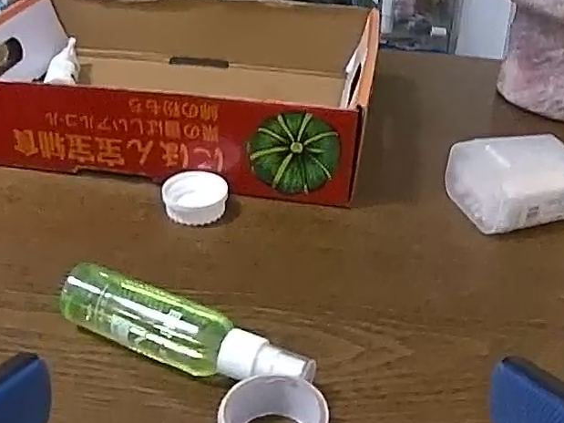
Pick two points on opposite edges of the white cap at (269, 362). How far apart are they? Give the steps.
Real span ≈ 4.5 cm
Opposite edges: (220, 348), (314, 375)
Span in the image = √((314 - 220)² + (375 - 348)²) = 98 px
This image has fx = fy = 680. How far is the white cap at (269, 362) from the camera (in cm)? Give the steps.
Depth = focal length · real span / span in the image = 680 · 4.5 / 98 = 31.2 cm
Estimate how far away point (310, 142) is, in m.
0.427
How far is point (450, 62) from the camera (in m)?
0.694
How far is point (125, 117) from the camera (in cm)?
44.0
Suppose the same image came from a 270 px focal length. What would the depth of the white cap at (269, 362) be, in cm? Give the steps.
Depth = focal length · real span / span in the image = 270 · 4.5 / 98 = 12.4 cm
